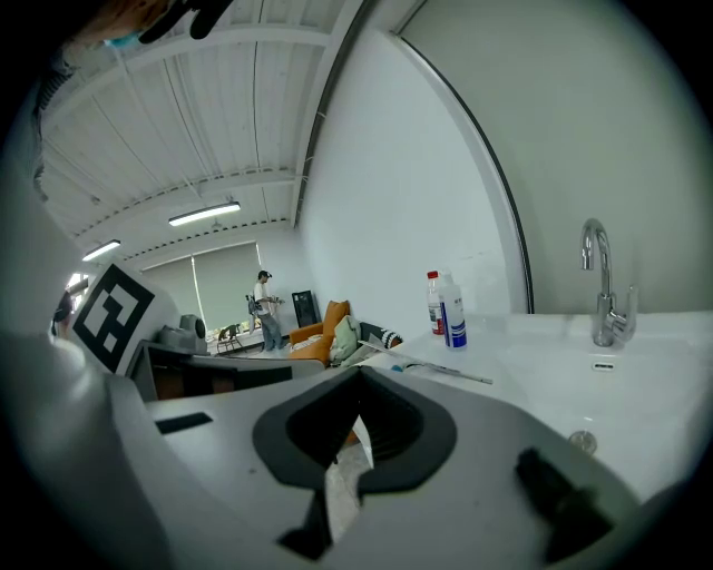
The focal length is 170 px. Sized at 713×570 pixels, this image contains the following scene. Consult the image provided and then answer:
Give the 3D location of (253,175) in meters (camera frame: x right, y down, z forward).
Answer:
(-1.591, -1.618, 2.001)

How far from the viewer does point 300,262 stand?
3.904 meters

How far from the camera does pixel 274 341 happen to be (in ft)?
10.237

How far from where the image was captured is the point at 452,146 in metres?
0.433

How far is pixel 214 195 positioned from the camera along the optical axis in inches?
75.64

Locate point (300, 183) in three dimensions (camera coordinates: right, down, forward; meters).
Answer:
(-0.955, -1.601, 2.355)

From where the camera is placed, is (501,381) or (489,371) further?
(489,371)

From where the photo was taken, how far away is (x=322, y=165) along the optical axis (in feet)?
5.341

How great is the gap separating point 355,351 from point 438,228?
0.999m

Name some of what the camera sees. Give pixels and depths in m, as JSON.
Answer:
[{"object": "squeegee", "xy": [442, 369], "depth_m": 0.336}]

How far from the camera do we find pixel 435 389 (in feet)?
0.236

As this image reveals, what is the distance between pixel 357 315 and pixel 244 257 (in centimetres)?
363.1

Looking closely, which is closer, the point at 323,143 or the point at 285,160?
the point at 323,143

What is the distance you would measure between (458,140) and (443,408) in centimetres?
69.4

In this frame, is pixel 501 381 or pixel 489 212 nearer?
pixel 501 381

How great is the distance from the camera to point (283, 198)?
2.987 metres

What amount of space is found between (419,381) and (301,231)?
3.956 meters

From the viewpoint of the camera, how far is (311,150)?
1.837 metres
